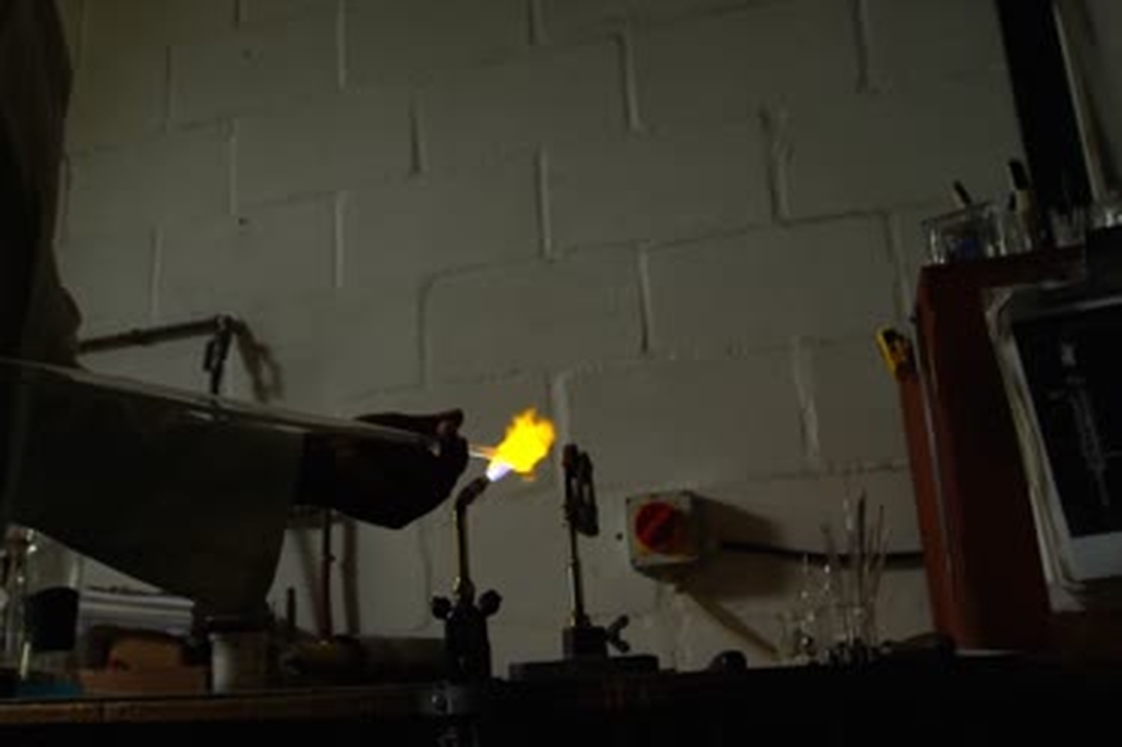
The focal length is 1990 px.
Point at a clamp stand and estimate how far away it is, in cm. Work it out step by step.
Location: (582, 627)
Opposite edges: (576, 446), (588, 675)
Apparent span = sqrt((588 - 576)^2 + (675 - 446)^2) = 229 px
Physical span ≈ 31.7 cm
Distance = focal length * physical span / apparent span = 1990 * 31.7 / 229 = 275.5 cm
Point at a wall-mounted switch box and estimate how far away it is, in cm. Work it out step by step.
Location: (663, 530)
Opposite edges: (636, 567), (694, 494)
Apparent span = sqrt((694 - 636)^2 + (567 - 494)^2) = 93 px
Physical span ≈ 15.0 cm
Distance = focal length * physical span / apparent span = 1990 * 15.0 / 93 = 321.0 cm
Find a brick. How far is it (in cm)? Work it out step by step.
Location: (772, 288)
Opposite edges: (651, 303), (893, 270)
Apparent span = sqrt((893 - 651)^2 + (303 - 270)^2) = 244 px
Physical span ≈ 40.7 cm
Distance = focal length * physical span / apparent span = 1990 * 40.7 / 244 = 331.9 cm
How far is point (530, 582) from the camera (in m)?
3.338
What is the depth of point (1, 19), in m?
2.049
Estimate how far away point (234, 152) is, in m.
3.868
